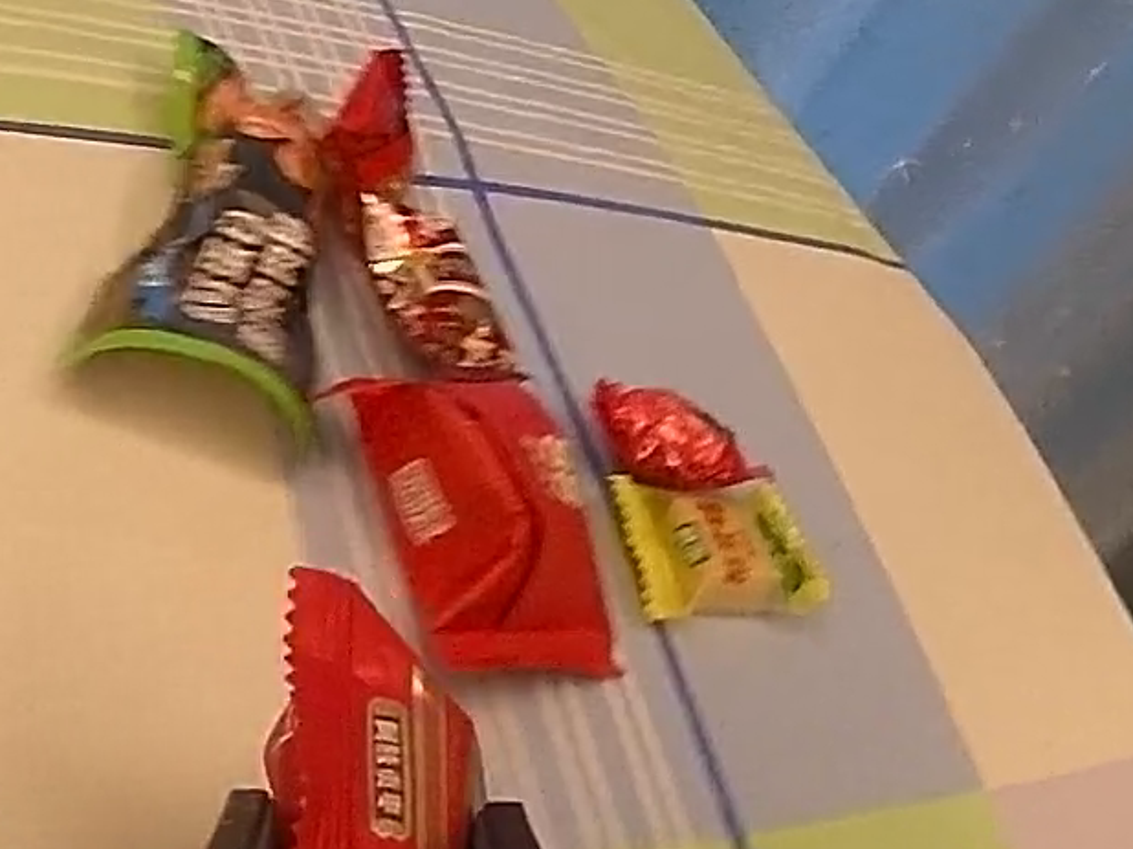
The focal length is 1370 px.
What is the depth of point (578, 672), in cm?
24.7
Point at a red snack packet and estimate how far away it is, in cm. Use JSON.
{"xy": [475, 474], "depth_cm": 23.7}
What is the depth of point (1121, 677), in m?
0.323
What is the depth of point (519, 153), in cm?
35.4
